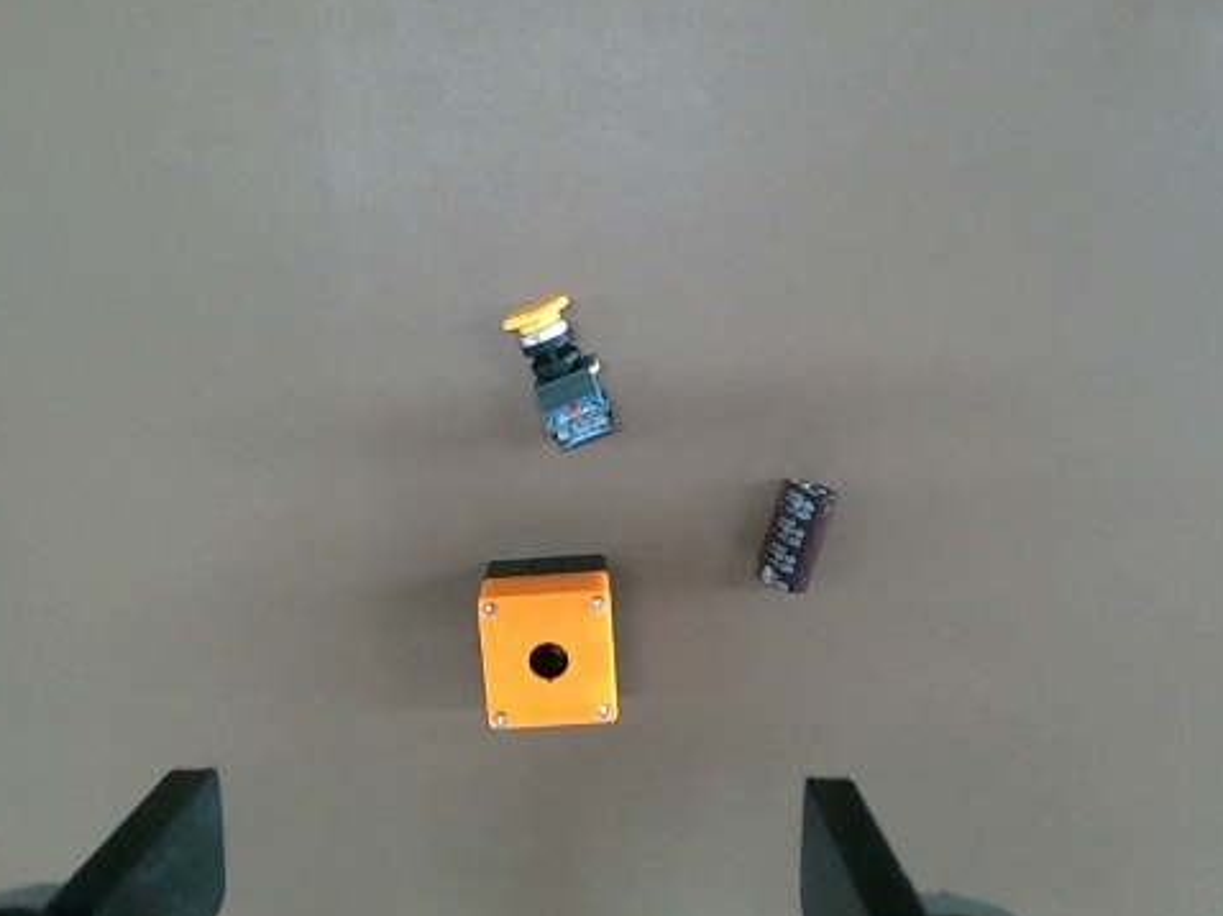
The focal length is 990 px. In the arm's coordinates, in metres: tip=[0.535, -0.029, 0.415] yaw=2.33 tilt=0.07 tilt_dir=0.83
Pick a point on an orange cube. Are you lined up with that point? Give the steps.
Orange cube: at (546, 648)
Where the gripper would land: (557, 418)
Offset right in the picture ≈ -0.007 m
Offset up in the picture ≈ -0.127 m
Picture right, in the arm's axes = (cos(yaw), sin(yaw)) = (cos(2.33), sin(2.33)) = (-0.688, 0.725)
Picture up, in the arm's axes = (-sin(yaw), cos(yaw)) = (-0.725, -0.688)
Move = offset right × picture right + offset up × picture up = -0.007 × (-0.688, 0.725) + (-0.127) × (-0.725, -0.688) = (0.097, 0.082) m
New position = tip + move = (0.535, -0.029) + (0.097, 0.082) = (0.632, 0.053) m
Distance to move = √(0.097² + 0.082²) = 0.127 m
Lined up (within 0.02 m)? 0.127 ≥ 0.02, so no
